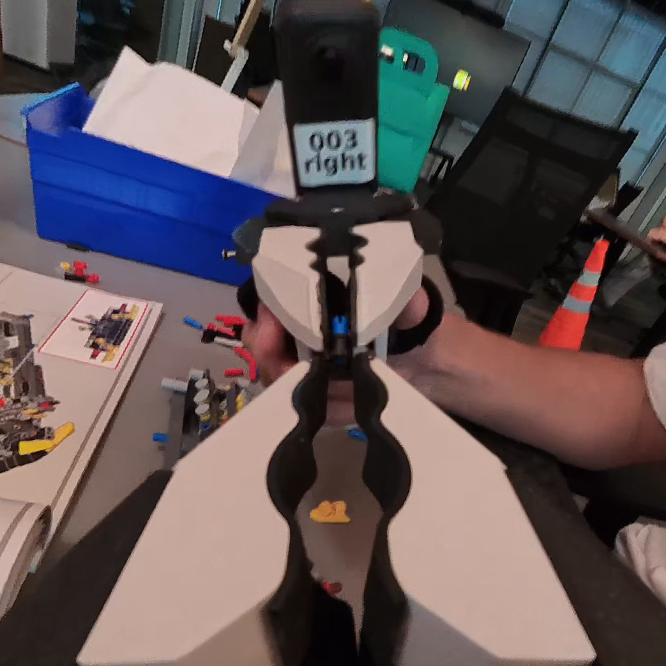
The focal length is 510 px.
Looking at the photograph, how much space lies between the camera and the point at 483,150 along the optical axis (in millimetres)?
1493

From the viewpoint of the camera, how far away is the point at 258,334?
218 millimetres

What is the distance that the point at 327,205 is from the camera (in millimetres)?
260

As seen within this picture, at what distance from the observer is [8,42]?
458.3 cm

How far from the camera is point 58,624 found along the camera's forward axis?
6.3 cm

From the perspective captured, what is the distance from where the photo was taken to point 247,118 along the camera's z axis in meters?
0.585

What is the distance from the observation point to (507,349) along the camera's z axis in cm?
40.6

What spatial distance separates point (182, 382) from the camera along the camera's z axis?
1.120 ft

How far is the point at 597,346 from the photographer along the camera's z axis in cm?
350.9
